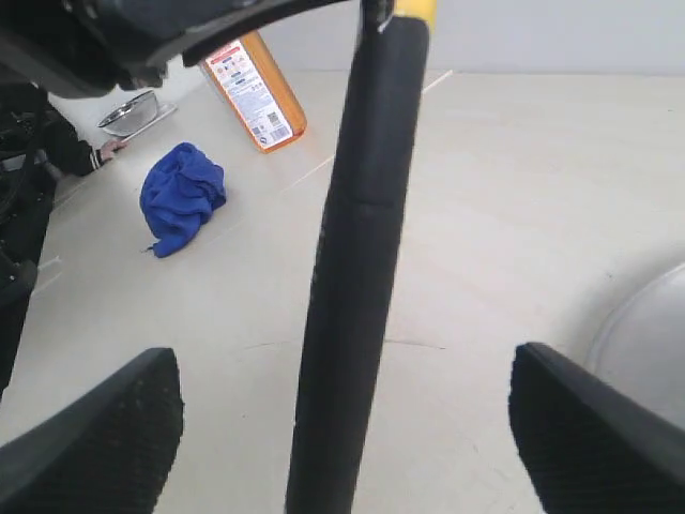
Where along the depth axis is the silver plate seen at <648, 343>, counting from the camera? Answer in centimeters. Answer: 27.3
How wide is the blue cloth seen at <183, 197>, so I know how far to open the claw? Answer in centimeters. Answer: 14.1
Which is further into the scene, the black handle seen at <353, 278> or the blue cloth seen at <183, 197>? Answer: blue cloth
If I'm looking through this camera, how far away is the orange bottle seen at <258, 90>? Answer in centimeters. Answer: 82.7
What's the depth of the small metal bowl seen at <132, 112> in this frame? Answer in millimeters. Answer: 1799
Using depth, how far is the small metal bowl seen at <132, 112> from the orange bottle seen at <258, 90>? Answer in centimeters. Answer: 114.7
